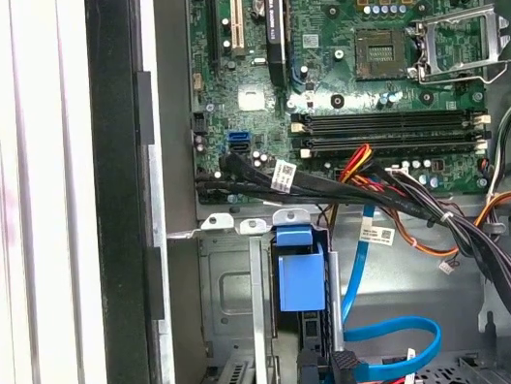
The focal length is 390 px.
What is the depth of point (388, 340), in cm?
34.0
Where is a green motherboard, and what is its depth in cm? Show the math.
Pixel: (337, 90)
Opposite edges: (192, 88), (483, 88)
Size in pixels = 483 − 192 = 291 px
True size ≈ 24.1 cm
Distance from the camera = focal length × true size ÷ size in pixels = 390 × 24.1 ÷ 291 = 32.3 cm
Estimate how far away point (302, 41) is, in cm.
31.7
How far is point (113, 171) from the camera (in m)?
0.160
